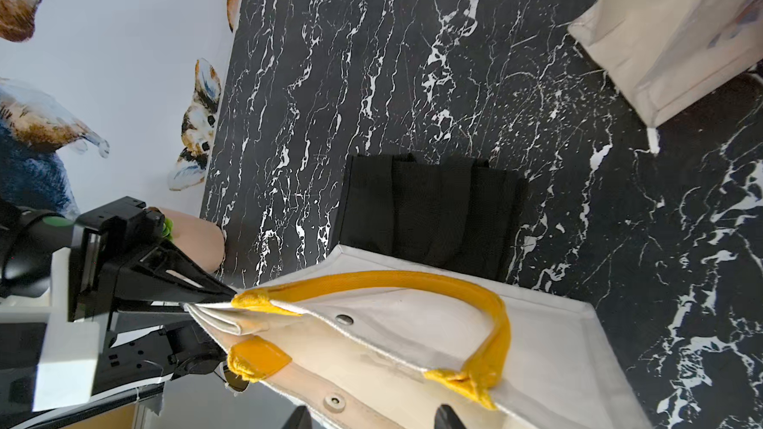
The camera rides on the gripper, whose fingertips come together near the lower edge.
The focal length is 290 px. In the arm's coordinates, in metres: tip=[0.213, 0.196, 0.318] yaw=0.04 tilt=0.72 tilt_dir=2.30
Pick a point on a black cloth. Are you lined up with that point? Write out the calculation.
Black cloth: at (429, 208)
Spot straight below the gripper: (435, 367)
Error right in the picture ~ -0.077 m
Error up in the picture ~ 0.132 m
Picture right, in the arm's axes = (cos(yaw), sin(yaw)) = (cos(0.04), sin(0.04)) = (0.999, 0.040)
Picture up, in the arm's axes = (-sin(yaw), cos(yaw)) = (-0.040, 0.999)
Move = error right * picture right + error up * picture up = -0.077 * (0.999, 0.040) + 0.132 * (-0.040, 0.999) = (-0.082, 0.129) m
New position = tip + move = (0.213, 0.196) + (-0.082, 0.129) = (0.131, 0.325) m
Distance to move = sqrt((-0.082)**2 + 0.129**2) = 0.153 m
Lined up (within 0.02 m)? 0.153 >= 0.02, so no
